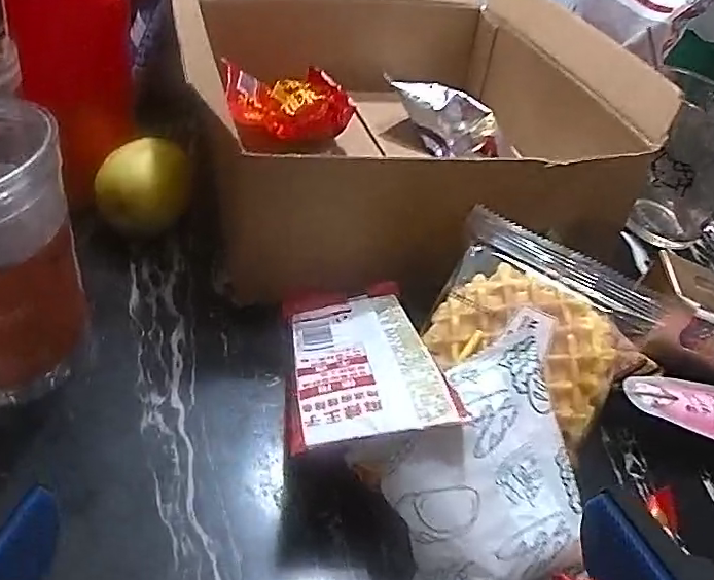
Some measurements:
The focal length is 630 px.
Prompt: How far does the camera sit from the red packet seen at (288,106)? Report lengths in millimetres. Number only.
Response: 412

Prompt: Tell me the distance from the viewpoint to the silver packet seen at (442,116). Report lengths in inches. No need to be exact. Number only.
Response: 17

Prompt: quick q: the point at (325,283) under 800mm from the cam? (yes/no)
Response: yes

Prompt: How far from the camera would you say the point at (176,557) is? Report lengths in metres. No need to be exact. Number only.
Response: 0.21

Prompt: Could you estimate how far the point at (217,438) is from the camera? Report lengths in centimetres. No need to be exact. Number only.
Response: 25

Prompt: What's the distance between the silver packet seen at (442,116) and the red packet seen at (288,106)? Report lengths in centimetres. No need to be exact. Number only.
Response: 11

